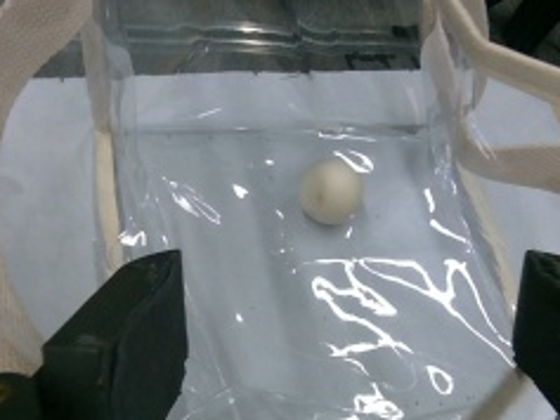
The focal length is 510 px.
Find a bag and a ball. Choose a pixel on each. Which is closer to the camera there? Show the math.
Bag: at (282, 324), depth ≈ 29.6 cm
Ball: at (329, 192), depth ≈ 33.7 cm
Compare the depths: 29.6 < 33.7
Closer to the camera: bag
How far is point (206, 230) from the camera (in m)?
0.31
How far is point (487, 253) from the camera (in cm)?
35.0
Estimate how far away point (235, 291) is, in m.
0.30
